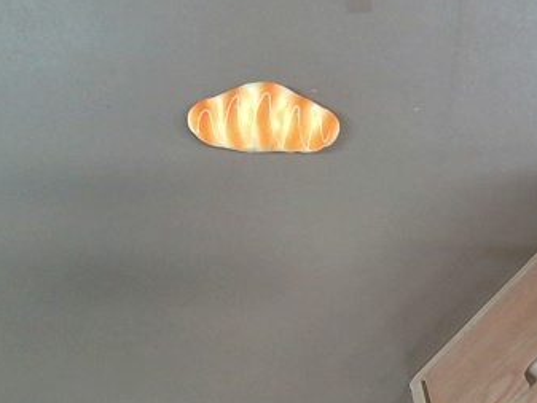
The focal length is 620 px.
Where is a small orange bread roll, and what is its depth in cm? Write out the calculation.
Position in the image: (258, 117)
Opposite edges: (188, 114), (336, 119)
Size in pixels = sqrt((336 - 188)^2 + (119 - 114)^2) = 148 px
Physical size: about 13.7 cm
Distance from the camera = focal length * physical size / size in pixels = 620 * 13.7 / 148 = 57.4 cm
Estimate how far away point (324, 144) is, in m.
0.580
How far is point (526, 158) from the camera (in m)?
0.590
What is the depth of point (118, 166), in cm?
58.9
